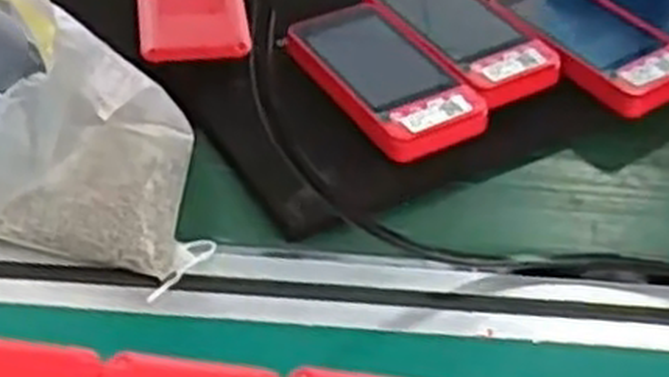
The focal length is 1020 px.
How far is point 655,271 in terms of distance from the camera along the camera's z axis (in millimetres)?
517

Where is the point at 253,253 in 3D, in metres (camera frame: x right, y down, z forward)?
(-0.040, 0.032, 0.498)

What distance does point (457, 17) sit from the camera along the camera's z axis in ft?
1.994

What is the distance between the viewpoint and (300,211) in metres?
0.506

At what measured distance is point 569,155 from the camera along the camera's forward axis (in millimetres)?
566

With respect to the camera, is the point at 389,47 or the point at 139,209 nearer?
the point at 139,209

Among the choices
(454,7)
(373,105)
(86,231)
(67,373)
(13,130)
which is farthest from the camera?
(454,7)

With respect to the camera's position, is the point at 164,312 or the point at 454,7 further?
the point at 454,7

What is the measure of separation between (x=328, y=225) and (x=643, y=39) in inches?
9.35

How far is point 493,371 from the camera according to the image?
463 millimetres

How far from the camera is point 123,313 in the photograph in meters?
0.468

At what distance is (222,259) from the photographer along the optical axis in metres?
0.492

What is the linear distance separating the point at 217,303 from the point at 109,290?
0.051m

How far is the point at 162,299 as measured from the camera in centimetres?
46.9

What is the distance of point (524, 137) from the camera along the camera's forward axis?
561 mm

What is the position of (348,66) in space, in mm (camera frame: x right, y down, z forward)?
(8, -68, 565)

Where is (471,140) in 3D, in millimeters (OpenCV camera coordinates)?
(74, -26, 549)

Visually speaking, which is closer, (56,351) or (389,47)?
(56,351)

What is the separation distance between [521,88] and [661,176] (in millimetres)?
94

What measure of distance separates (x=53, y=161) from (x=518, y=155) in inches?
9.73

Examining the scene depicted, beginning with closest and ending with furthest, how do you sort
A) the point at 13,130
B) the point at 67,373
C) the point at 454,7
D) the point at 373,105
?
the point at 67,373
the point at 13,130
the point at 373,105
the point at 454,7

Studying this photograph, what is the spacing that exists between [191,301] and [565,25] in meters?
0.292

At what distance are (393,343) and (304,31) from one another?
20.6cm
